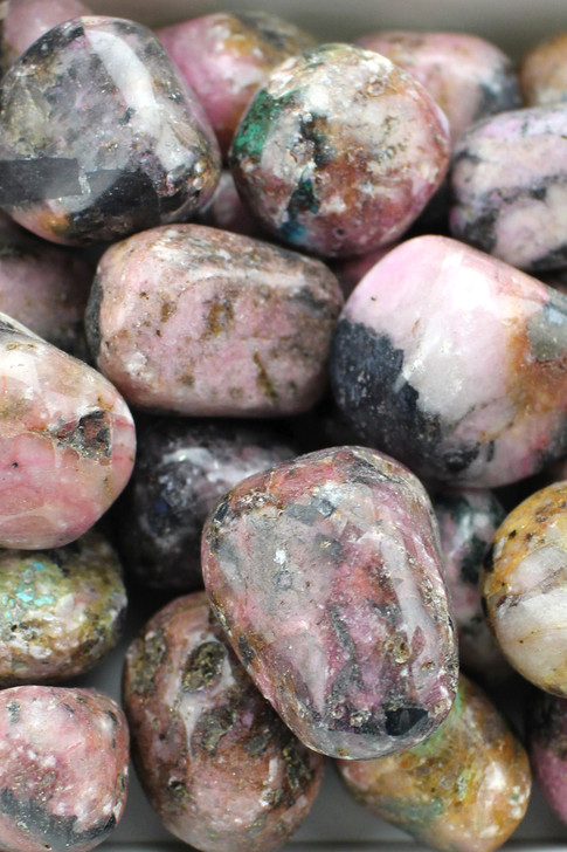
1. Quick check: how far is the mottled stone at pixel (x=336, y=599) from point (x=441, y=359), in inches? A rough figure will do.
Approximately 1 inch.
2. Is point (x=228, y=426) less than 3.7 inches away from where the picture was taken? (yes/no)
No.
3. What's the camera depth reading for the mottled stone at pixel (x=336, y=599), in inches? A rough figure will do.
Approximately 4 inches.
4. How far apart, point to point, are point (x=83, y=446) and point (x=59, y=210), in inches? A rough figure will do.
Approximately 1 inch.
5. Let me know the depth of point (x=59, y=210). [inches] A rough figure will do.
Approximately 5 inches.
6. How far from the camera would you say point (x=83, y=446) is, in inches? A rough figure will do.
Approximately 5 inches.
